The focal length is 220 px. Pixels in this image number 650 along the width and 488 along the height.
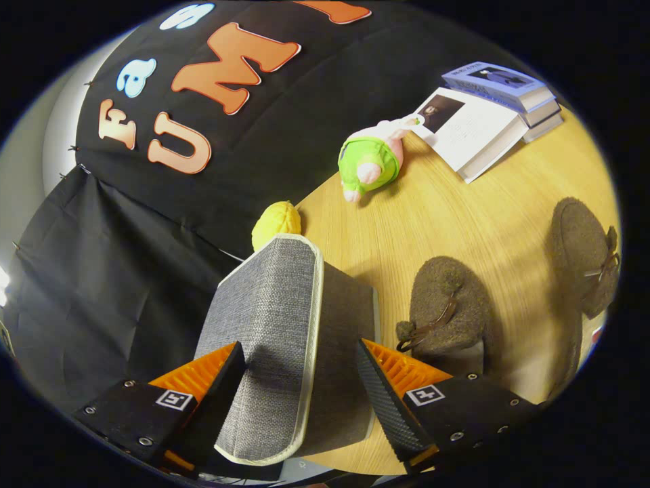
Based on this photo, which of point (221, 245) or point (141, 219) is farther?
point (221, 245)

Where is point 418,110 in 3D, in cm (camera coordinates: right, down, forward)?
(22.3, -34.4, 38.2)

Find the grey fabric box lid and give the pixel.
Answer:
(267, 339)

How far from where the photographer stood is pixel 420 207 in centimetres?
33.3

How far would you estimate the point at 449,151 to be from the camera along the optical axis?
0.904 ft

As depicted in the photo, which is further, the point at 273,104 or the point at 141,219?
the point at 141,219

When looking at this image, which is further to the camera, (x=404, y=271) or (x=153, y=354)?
(x=153, y=354)

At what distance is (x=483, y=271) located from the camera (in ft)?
0.663

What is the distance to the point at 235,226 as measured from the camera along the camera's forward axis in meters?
1.043

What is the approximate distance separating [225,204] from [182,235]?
1.089 ft

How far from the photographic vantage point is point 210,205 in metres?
0.927

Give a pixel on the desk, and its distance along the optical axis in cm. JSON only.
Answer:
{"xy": [469, 209], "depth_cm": 25.4}

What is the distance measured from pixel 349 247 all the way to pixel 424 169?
0.744ft

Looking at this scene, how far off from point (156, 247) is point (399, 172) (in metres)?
1.093

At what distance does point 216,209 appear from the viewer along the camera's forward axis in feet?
3.099

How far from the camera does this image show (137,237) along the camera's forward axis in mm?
808

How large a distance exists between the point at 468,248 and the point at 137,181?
1279mm

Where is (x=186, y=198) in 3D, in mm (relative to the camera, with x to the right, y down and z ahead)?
(-648, -256, 889)

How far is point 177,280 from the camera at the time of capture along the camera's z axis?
868 millimetres
